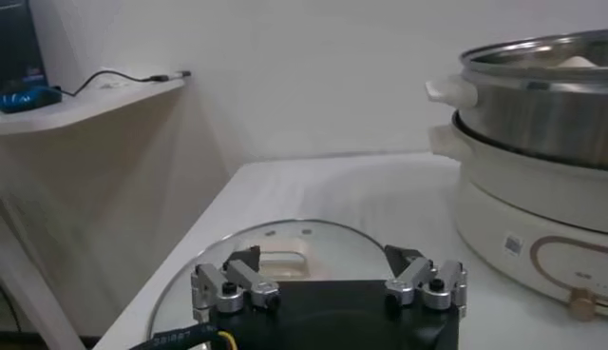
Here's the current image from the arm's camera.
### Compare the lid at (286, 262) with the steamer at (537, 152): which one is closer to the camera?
I'd say the steamer.

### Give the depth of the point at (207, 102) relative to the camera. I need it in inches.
That's 27.8 inches.

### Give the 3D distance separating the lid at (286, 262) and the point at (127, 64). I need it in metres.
About 0.627 metres, straight-line.

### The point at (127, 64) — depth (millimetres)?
Somewhere near 696 millimetres.

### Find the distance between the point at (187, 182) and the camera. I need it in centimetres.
Looks like 79.2 centimetres.

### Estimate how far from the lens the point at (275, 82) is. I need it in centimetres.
Somewhere near 66.9 centimetres.

